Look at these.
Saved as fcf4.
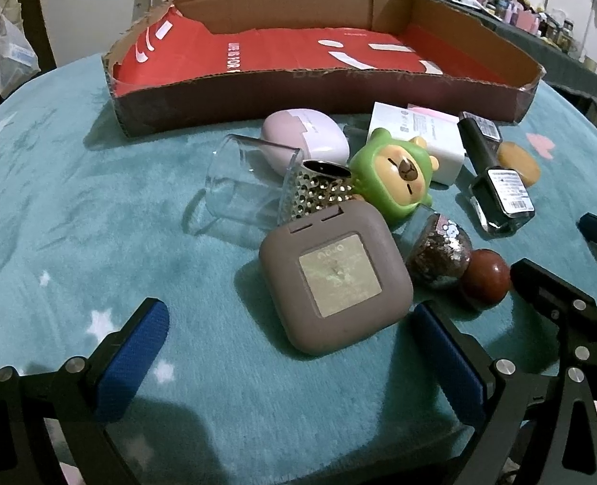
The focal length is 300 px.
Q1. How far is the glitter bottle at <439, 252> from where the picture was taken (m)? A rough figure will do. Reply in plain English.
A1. That's 0.11 m.

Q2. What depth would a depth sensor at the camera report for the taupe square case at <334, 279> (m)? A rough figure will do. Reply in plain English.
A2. 0.10 m, roughly.

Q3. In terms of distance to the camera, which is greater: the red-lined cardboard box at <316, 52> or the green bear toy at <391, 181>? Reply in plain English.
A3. That would be the red-lined cardboard box.

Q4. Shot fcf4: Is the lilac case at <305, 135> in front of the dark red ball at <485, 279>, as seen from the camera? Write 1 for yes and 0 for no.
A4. 0

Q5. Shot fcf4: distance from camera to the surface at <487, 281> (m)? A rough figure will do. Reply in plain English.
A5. Estimated at 0.10 m.

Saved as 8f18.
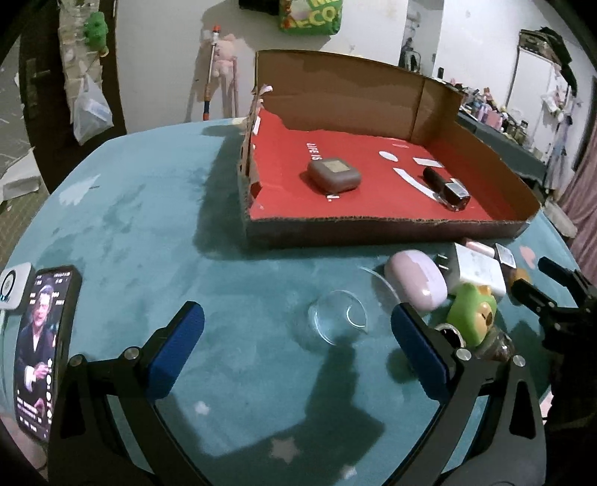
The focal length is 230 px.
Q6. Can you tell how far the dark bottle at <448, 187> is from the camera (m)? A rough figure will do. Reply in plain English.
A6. The dark bottle at <448, 187> sits about 0.24 m away.

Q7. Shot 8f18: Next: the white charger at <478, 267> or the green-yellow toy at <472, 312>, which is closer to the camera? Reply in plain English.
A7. The green-yellow toy is the nearer one.

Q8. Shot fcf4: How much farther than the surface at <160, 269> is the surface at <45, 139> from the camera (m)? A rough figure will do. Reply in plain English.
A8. By about 0.06 m.

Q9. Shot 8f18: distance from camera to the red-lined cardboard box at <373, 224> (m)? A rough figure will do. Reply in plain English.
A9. The red-lined cardboard box at <373, 224> sits about 0.15 m away.

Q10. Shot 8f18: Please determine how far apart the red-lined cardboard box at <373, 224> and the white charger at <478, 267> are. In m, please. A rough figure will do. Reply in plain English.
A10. 0.10 m

